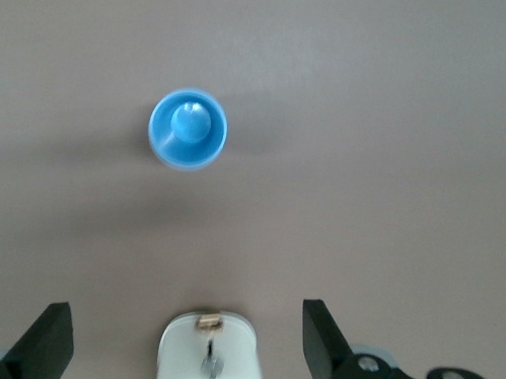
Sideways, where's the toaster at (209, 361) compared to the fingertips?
Right by 0.9 centimetres
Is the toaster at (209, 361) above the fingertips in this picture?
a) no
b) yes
a
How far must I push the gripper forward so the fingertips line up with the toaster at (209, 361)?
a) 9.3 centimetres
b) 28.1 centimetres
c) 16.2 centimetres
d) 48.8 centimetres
b
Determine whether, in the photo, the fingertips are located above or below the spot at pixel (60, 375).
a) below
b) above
b
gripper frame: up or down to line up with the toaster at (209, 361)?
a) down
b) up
a
